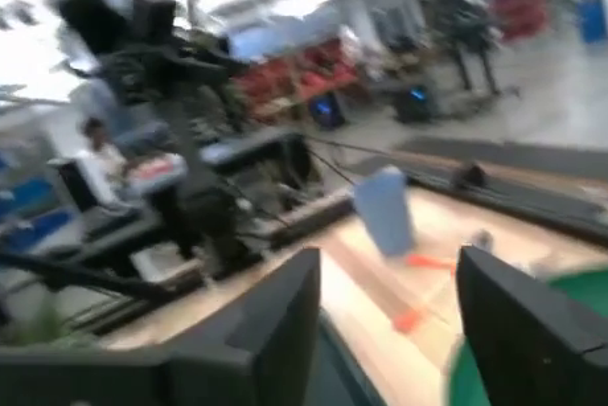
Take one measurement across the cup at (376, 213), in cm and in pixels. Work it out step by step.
Actual size ≈ 6.7 cm
Endpoints: (359, 216), (408, 209)
Apparent size = sqrt((408 - 359)^2 + (216 - 209)^2) = 49 px
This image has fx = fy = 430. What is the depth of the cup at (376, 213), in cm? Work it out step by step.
Distance = focal length * actual size / apparent size = 430 * 6.7 / 49 = 58.8 cm
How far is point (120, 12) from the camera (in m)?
0.495
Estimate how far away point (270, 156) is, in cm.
126.2
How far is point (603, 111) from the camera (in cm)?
324.7
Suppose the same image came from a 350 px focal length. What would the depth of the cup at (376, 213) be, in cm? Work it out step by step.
Distance = focal length * actual size / apparent size = 350 * 6.7 / 49 = 47.9 cm
